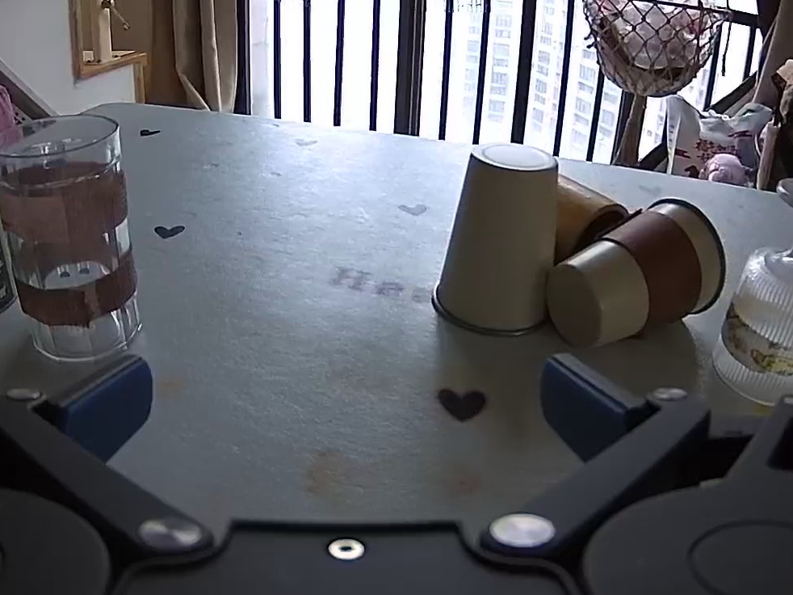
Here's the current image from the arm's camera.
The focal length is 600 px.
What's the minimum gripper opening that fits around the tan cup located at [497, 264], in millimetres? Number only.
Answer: 63
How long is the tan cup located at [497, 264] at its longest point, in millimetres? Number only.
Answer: 116
